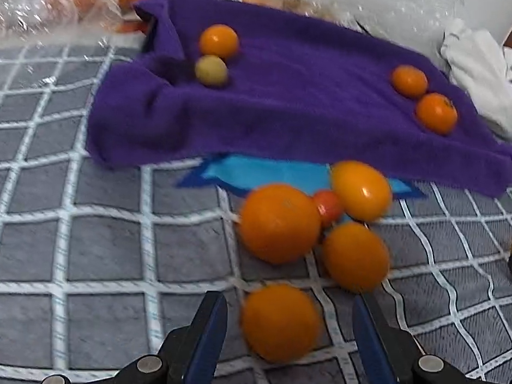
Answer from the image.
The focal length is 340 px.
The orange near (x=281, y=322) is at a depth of 12.2 centimeters.
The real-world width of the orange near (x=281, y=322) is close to 3.2 centimeters.
